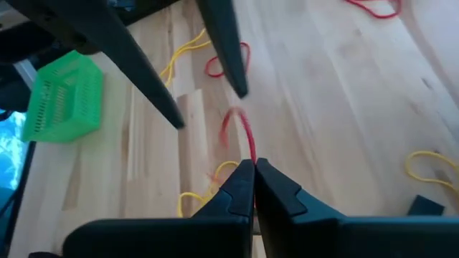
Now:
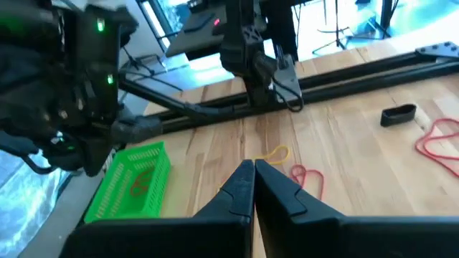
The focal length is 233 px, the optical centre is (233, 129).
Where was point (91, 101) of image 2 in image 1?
moved
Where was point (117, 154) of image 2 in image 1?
[40, 71]
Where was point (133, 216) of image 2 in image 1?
[67, 125]
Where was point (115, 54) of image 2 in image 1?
moved
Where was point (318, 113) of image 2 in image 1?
out of view
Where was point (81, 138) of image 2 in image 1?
moved
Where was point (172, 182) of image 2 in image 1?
[107, 89]
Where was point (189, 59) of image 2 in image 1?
out of view
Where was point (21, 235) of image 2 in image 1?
[17, 180]
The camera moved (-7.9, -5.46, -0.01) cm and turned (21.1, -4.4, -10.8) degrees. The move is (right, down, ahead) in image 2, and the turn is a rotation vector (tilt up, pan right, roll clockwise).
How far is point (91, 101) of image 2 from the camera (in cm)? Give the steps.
Same point in image 1: it moved, so can't triangulate
Depth by eye ≈ 25.7 cm
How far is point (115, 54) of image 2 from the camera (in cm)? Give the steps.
Same point in image 1: it moved, so can't triangulate
Depth by eye ≈ 26.3 cm
